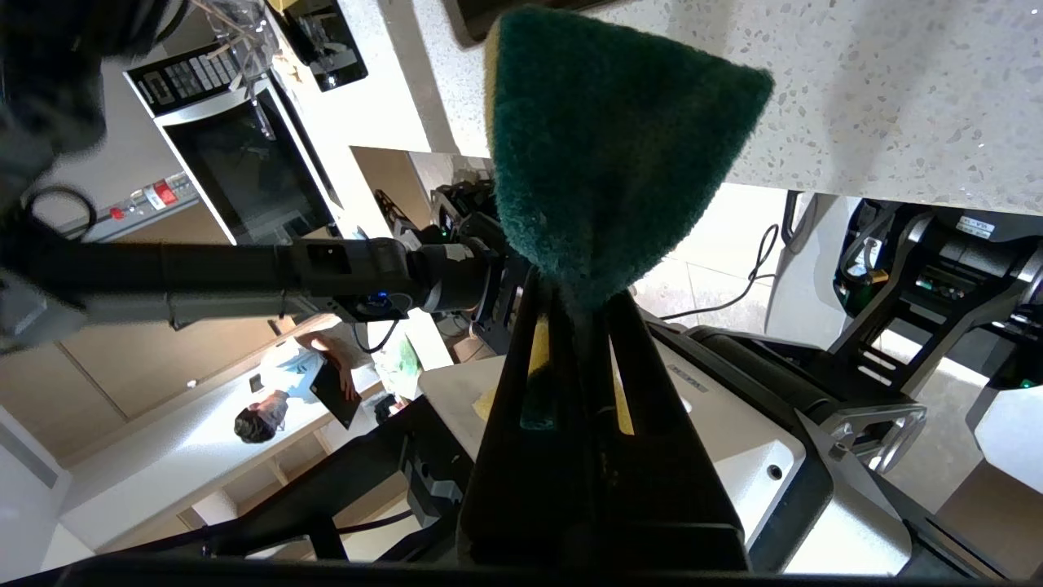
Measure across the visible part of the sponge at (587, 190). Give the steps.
True size ≈ 4.9 cm
Opposite edges: (556, 283), (640, 32)
Size in pixels = √((640 − 556)² + (283 − 32)²) = 265 px
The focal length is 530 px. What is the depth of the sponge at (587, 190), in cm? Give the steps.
Depth = focal length × true size / size in pixels = 530 × 4.9 / 265 = 9.8 cm
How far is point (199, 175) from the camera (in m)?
1.21
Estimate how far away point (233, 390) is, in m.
3.06
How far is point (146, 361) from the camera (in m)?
2.91
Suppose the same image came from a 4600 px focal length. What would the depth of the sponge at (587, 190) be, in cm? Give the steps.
Depth = focal length × true size / size in pixels = 4600 × 4.9 / 265 = 85.1 cm
